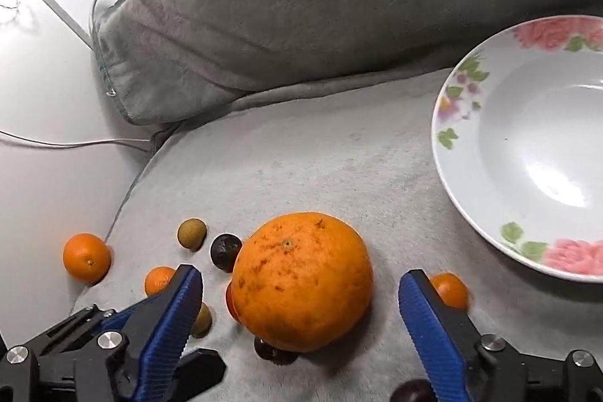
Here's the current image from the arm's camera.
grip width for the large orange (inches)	2.8
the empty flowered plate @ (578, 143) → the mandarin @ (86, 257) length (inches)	18.6
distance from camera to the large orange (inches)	5.6
